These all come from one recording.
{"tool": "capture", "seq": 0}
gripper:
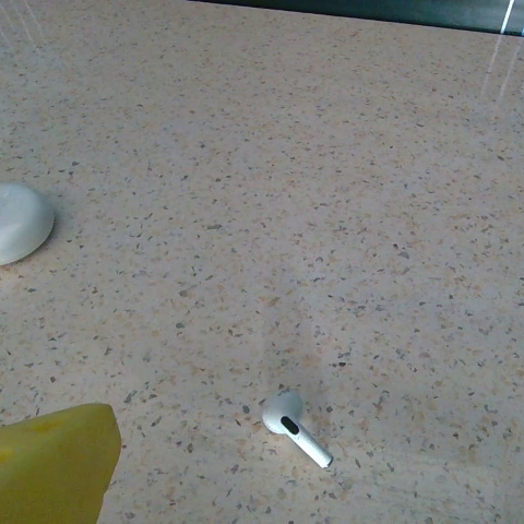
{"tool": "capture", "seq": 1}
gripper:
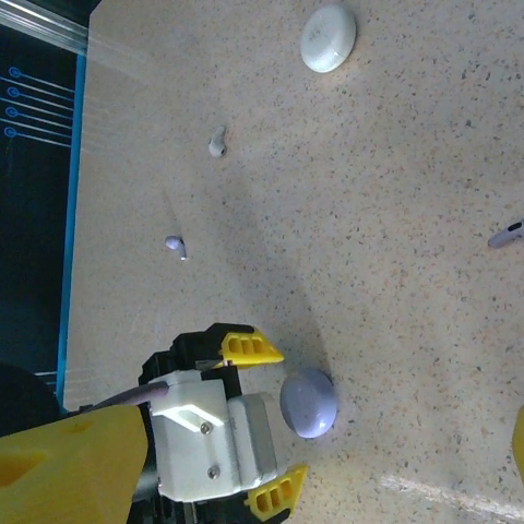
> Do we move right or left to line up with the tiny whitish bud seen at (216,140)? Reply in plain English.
Left.
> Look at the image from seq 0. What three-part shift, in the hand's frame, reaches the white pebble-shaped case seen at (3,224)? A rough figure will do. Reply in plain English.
Go 6 in to the left, 0 in up and 5 in forward.
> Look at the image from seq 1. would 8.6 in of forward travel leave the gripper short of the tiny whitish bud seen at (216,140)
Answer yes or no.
yes
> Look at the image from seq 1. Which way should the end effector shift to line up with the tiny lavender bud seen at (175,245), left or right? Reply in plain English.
Left!
